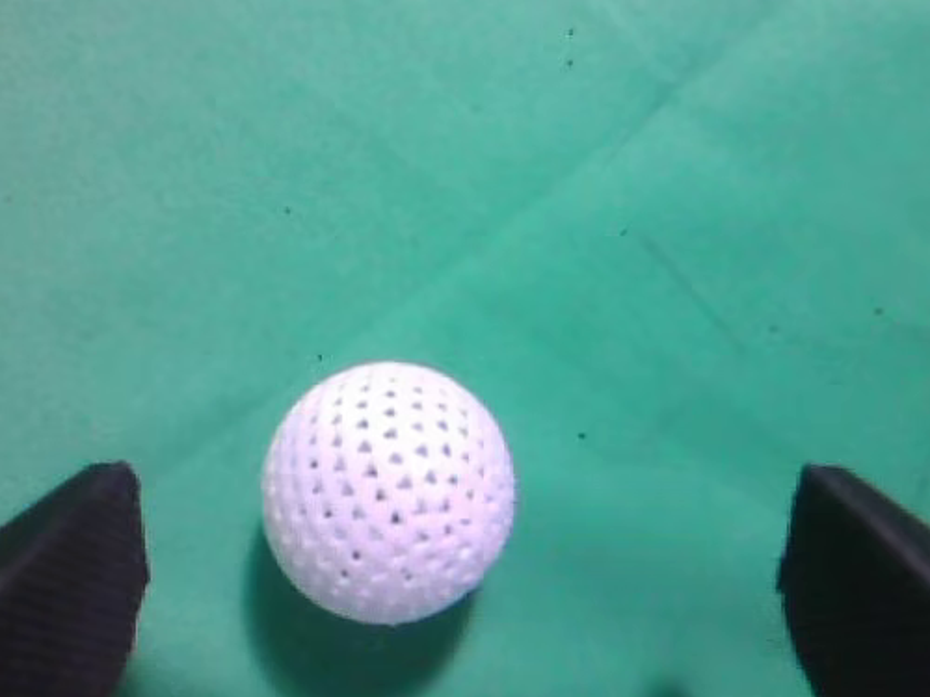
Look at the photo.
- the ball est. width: 3.8 centimetres
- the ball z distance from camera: 13.0 centimetres
